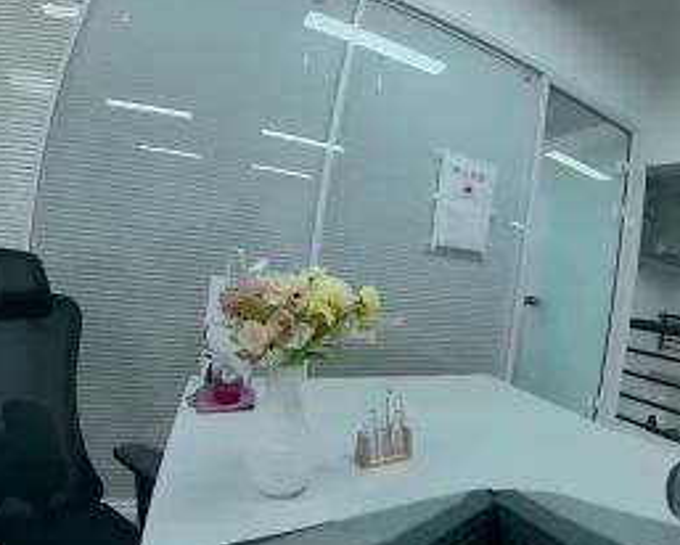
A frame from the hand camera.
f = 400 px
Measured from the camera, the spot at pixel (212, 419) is 35 in away.
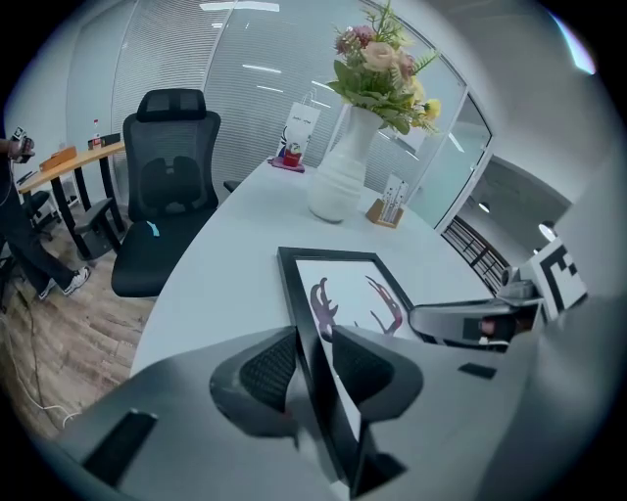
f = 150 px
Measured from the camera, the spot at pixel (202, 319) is 4 in away.
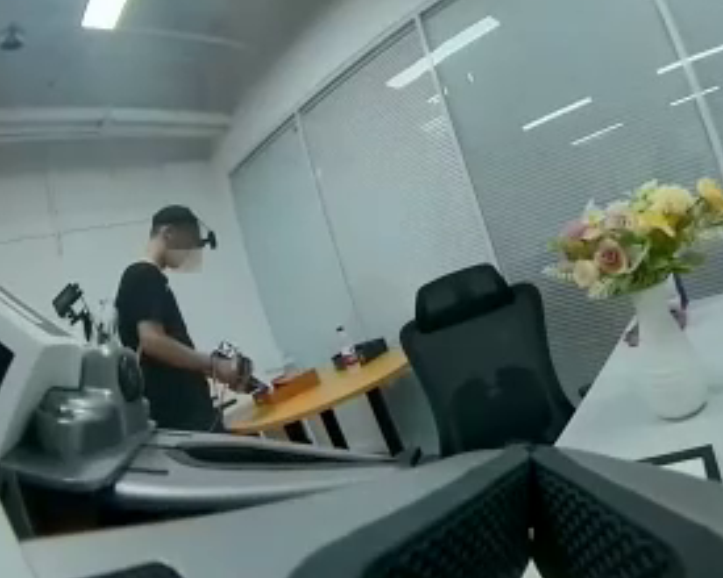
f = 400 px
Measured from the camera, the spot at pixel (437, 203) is 82 in away.
